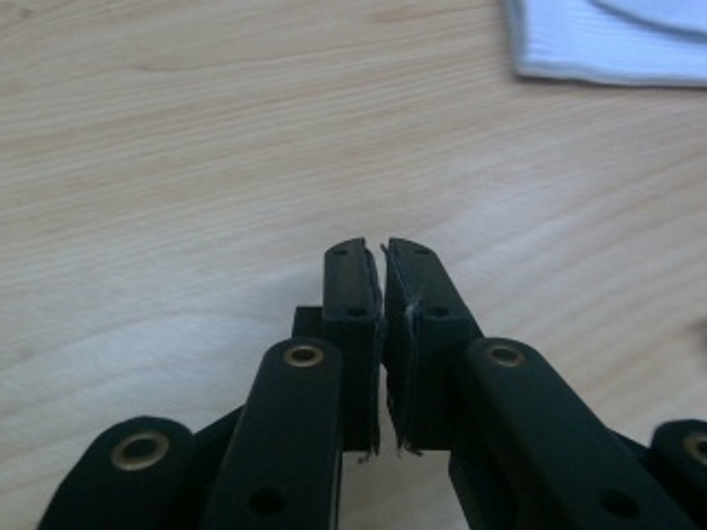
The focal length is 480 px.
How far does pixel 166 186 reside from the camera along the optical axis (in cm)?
14.6

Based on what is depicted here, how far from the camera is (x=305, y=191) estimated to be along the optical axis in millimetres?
147

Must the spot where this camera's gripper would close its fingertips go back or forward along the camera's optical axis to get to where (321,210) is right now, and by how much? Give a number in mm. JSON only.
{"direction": "forward", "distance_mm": 30}

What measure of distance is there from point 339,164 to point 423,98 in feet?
0.137

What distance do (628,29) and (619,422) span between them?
14.4 cm

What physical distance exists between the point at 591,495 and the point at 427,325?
33mm

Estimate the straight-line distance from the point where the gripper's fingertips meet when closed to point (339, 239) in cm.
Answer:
3.2

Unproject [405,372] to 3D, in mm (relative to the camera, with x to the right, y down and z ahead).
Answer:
(8, 18, 80)

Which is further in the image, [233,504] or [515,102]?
[515,102]

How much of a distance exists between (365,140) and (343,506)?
108mm

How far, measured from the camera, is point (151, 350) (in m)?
0.123

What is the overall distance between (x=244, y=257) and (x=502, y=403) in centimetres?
9.1

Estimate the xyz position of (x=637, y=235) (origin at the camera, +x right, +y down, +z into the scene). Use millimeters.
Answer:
(85, -9, 148)

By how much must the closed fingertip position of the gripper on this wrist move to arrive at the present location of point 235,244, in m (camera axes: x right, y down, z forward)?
(-0.039, -0.014, 0.024)

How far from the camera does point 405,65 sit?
17.5 centimetres

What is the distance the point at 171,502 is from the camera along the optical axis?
0.050 m

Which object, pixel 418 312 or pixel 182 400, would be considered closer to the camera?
pixel 418 312

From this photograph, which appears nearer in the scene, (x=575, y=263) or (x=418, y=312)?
(x=418, y=312)

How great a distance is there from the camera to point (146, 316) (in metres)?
0.127

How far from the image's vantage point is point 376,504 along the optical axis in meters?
0.110

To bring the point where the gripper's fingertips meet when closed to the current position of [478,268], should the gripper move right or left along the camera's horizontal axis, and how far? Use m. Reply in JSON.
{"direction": "right", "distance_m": 0.031}

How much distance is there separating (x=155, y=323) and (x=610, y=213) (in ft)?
0.453

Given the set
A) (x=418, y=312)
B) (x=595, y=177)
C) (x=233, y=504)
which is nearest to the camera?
(x=233, y=504)

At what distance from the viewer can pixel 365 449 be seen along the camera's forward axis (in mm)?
79

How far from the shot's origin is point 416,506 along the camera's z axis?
0.111 meters

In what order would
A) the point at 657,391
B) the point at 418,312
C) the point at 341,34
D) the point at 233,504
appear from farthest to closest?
the point at 341,34 → the point at 657,391 → the point at 418,312 → the point at 233,504

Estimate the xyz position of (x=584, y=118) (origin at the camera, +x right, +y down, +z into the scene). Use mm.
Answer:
(79, -51, 168)
